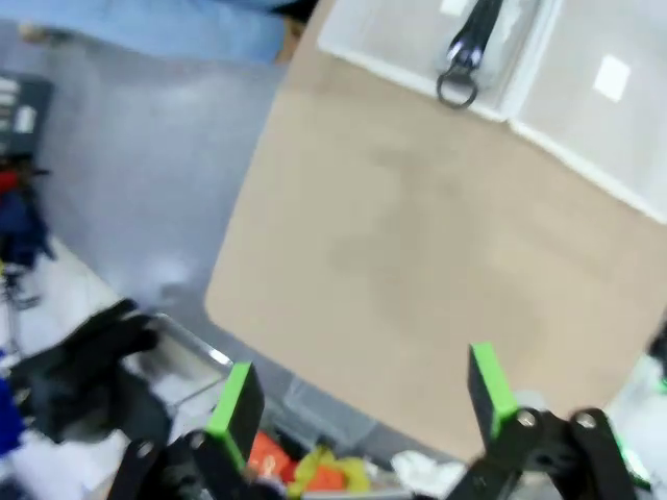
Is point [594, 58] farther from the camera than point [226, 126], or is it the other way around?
point [226, 126]
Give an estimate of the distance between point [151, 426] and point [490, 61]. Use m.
1.76
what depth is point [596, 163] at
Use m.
0.36
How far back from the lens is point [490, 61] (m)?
0.38
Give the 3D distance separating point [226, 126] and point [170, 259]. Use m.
0.69
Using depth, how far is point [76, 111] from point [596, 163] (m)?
2.43
